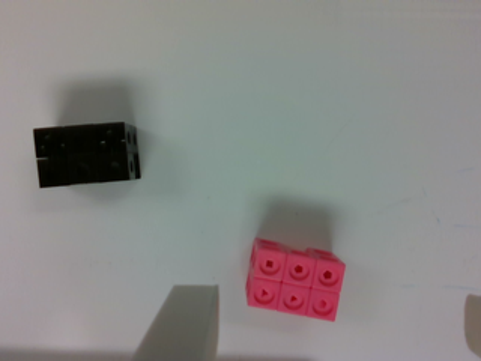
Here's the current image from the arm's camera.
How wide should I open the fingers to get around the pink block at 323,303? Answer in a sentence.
The pink block at 323,303 is roughly 18mm across.
